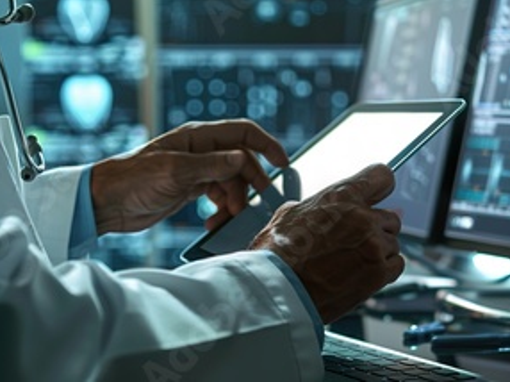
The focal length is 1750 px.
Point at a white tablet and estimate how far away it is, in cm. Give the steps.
Position in the image: (332, 163)
Edges: (182, 256), (457, 99)
Size in the image = √((457 − 182)² + (256 − 99)²) = 317 px
True size ≈ 25.0 cm
Depth = focal length × true size ÷ size in the image = 1750 × 25.0 ÷ 317 = 138.0 cm
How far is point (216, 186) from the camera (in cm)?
142.2
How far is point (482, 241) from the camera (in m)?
1.462
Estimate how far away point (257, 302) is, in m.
1.087
